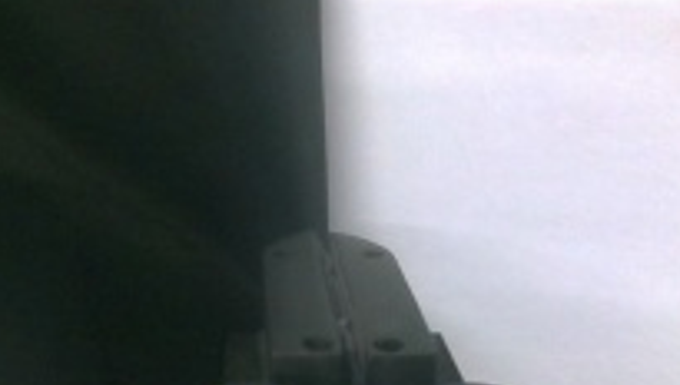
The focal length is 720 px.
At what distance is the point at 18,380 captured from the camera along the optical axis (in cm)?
11.9

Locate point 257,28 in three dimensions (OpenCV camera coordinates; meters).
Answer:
(-0.017, -0.033, 0.148)

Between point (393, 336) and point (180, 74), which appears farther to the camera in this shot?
point (180, 74)

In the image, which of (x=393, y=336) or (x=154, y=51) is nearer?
(x=393, y=336)

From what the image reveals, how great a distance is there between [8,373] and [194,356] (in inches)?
1.36

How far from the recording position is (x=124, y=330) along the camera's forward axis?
0.405 ft

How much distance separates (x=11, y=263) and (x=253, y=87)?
5.8 cm

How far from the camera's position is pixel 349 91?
0.146 meters

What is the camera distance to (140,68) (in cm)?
15.0

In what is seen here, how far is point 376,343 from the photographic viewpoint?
79 millimetres

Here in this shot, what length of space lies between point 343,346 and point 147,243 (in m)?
0.065

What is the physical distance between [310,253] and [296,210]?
0.027m

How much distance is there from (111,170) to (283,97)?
38mm

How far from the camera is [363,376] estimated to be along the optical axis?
0.253 feet

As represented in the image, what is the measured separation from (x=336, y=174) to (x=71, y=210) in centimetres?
5.2

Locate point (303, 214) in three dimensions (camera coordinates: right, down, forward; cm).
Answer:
(-0.7, 0.4, 12.9)

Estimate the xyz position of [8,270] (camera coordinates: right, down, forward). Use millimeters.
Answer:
(-64, 15, 133)

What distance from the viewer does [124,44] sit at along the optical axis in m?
0.153

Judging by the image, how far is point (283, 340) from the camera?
0.079 metres

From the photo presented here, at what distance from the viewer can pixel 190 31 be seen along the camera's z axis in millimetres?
151
